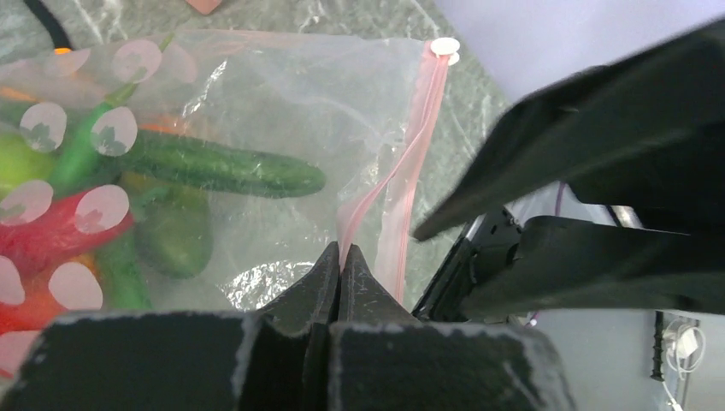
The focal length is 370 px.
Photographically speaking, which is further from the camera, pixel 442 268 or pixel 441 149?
pixel 441 149

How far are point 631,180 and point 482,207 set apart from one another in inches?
2.46

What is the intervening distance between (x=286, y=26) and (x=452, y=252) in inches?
13.26

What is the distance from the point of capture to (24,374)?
0.101 feet

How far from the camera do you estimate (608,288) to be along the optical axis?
0.438 feet

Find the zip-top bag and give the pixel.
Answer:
(283, 95)

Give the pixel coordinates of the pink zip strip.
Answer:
(411,171)

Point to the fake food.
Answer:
[60, 232]

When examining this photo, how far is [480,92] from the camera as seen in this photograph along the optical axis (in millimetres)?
559

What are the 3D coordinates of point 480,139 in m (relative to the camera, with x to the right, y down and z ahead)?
(0.174, -0.099, 0.539)

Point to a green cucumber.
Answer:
(222, 167)

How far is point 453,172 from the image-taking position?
0.50 m

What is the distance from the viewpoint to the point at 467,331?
33mm

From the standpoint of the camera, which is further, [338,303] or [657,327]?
[657,327]

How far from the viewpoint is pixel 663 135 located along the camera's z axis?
10.2 cm

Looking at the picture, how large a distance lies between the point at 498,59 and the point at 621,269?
1.691 ft

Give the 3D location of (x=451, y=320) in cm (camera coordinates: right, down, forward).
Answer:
(10.8, 13.5, 44.2)

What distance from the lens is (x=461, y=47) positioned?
55.9 centimetres

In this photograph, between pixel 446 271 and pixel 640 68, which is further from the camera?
pixel 446 271

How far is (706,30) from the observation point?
8.8 centimetres
